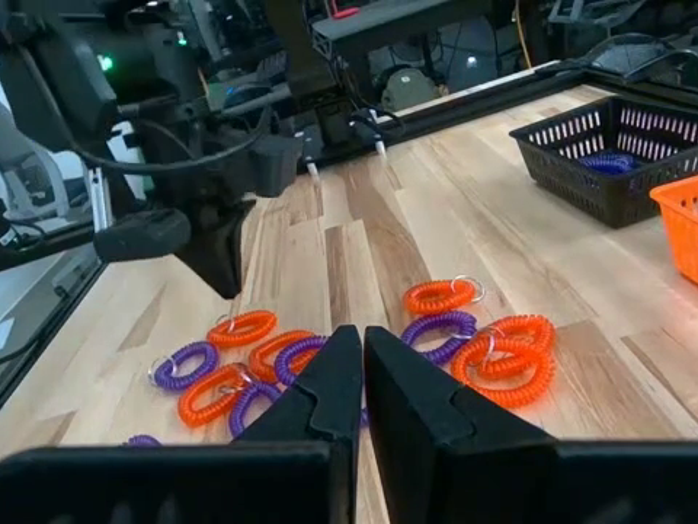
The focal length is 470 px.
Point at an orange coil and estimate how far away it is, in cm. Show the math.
Pixel: (237, 332)
Opposite edges: (211, 341), (275, 318)
Apparent span = √((275 - 211)² + (341 - 318)²) = 68 px
Physical span ≈ 5.8 cm
Distance from the camera = focal length × physical span / apparent span = 470 × 5.8 / 68 = 40.1 cm
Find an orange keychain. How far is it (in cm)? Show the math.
Pixel: (229, 377)
Opposite edges: (179, 414), (247, 377)
Apparent span = √((247 - 179)² + (414 - 377)²) = 77 px
Physical span ≈ 5.5 cm
Distance from the camera = focal length × physical span / apparent span = 470 × 5.5 / 77 = 33.6 cm
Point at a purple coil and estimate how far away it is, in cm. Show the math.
Pixel: (173, 383)
Opposite edges: (158, 385), (213, 347)
Apparent span = √((213 - 158)² + (385 - 347)²) = 67 px
Physical span ≈ 5.2 cm
Distance from the camera = focal length × physical span / apparent span = 470 × 5.2 / 67 = 36.5 cm
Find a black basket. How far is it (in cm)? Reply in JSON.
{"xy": [610, 125], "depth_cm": 45.8}
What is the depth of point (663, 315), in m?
0.28
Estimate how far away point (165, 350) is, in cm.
42.2
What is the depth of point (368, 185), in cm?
60.8
